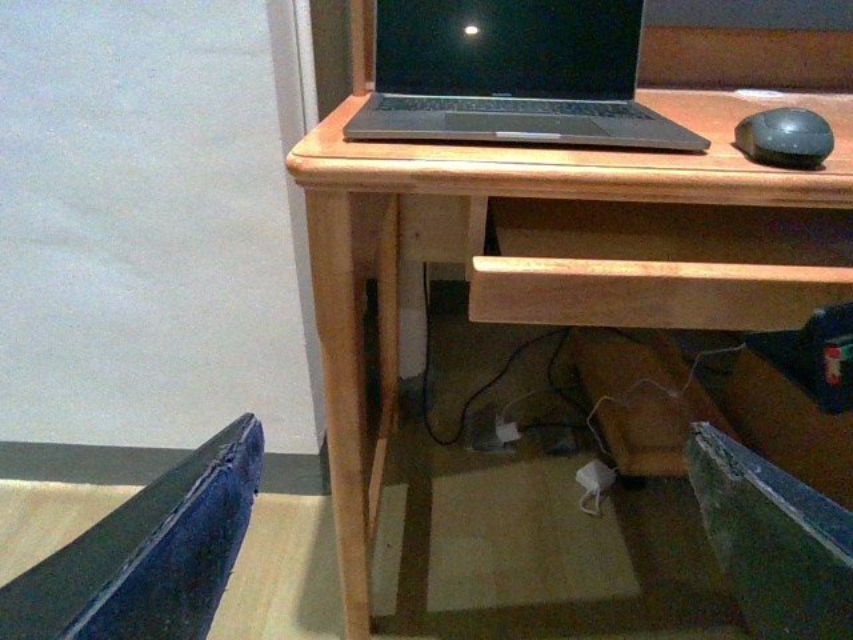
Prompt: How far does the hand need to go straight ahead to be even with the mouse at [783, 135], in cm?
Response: 34.9 cm

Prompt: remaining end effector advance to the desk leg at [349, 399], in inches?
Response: 13.8 in

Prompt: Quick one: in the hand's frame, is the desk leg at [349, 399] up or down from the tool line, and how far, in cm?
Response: down 26.1 cm

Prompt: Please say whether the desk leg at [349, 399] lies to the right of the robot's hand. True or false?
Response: false

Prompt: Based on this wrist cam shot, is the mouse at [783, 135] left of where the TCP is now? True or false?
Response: false

